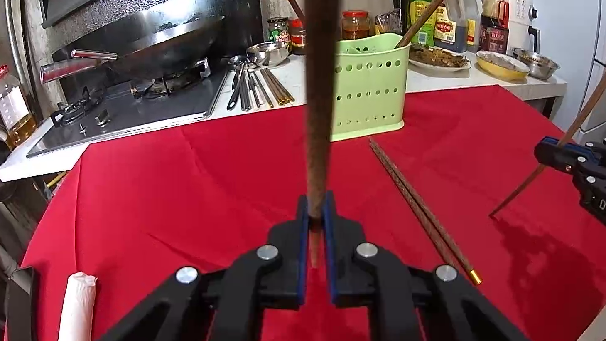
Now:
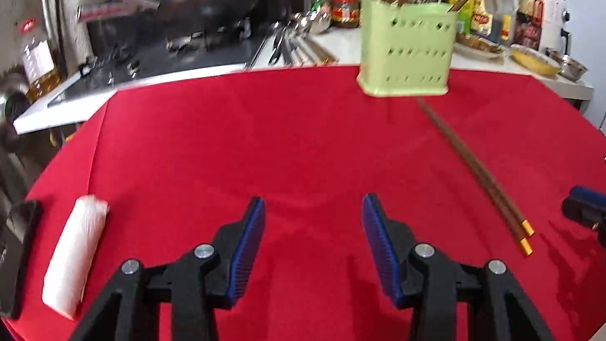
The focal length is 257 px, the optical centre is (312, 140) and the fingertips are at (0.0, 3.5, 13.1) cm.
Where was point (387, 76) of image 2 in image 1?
[339, 121]
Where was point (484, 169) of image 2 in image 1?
[433, 221]
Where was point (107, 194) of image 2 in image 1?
[93, 263]
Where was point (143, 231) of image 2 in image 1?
[128, 298]
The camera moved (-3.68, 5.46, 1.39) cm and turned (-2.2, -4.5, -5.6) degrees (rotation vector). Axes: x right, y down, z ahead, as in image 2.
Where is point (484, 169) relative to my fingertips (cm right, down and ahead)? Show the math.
Same point in image 1: (433, 221)
Lens distortion: too large to triangulate
Depth by eye ≈ 21.7 cm
Right of the camera ≈ 17.5 cm
Down from the camera ≈ 3.0 cm
From the fingertips = (right, down, depth) - fingertips = (17.5, 3.0, 21.7) - (0.0, 3.5, 13.1) = (17.5, -0.5, 8.6) cm
Between the fingers? no
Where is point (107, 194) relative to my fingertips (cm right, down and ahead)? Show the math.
Same point in image 1: (93, 263)
Lens distortion: too large to triangulate
Depth by eye ≈ 20.6 cm
Right of the camera ≈ -22.0 cm
Down from the camera ≈ 5.8 cm
From the fingertips = (right, down, depth) - fingertips = (-22.0, 5.8, 20.6) - (0.0, 3.5, 13.1) = (-22.0, 2.3, 7.5) cm
Between the fingers? no
